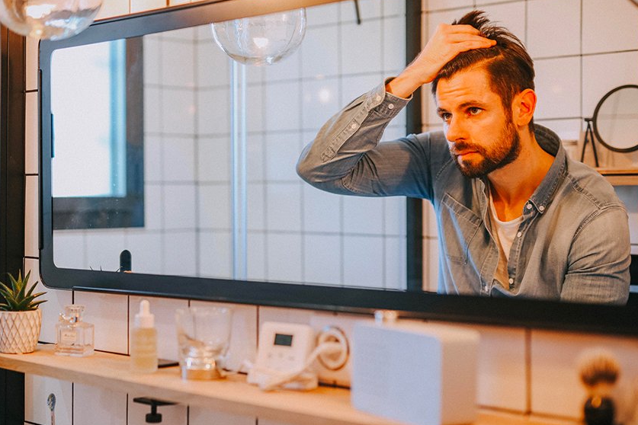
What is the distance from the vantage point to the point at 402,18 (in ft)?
4.87

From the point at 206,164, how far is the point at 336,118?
0.44 meters

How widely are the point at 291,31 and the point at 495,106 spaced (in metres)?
0.46

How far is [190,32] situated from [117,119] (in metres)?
0.31

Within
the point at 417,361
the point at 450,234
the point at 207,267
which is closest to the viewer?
the point at 417,361

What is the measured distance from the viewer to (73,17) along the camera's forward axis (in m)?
1.39

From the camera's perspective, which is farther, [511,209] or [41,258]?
[41,258]

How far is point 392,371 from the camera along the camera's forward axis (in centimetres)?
117

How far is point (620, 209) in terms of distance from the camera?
1.24 m

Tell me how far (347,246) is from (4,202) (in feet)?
3.10

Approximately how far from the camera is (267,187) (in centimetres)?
176

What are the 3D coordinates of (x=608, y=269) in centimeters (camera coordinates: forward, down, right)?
(122, 9, 45)

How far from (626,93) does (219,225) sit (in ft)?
2.97

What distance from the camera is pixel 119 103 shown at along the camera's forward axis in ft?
6.09

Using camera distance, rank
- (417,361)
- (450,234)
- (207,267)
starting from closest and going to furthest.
(417,361) → (450,234) → (207,267)

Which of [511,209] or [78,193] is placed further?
[78,193]

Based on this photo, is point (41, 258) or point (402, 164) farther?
point (41, 258)

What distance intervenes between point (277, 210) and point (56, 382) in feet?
2.35

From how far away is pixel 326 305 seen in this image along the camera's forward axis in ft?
4.67

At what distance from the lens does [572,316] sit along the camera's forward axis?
118 centimetres

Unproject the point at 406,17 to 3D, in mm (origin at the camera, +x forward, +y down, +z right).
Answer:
(1469, -368, 165)

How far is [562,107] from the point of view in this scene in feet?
4.28

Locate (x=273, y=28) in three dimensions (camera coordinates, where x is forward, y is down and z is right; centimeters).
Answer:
(155, -37, -9)
